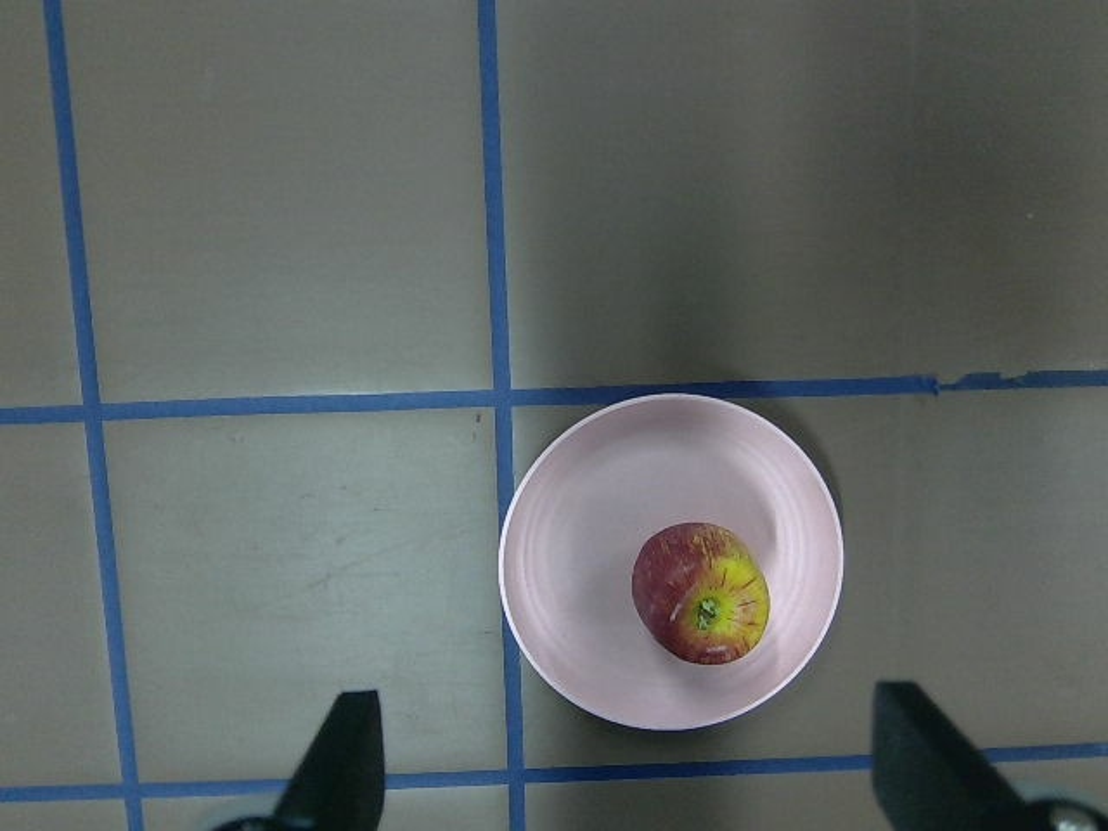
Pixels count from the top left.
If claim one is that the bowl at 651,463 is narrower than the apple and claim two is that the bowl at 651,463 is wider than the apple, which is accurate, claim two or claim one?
Claim two
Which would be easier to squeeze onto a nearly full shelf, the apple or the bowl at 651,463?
The apple
